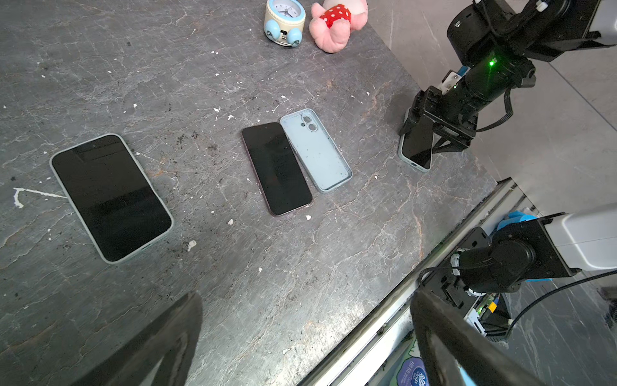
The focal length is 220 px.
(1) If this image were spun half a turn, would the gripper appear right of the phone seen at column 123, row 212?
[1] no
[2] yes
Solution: [1]
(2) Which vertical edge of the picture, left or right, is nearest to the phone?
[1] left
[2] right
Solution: [1]
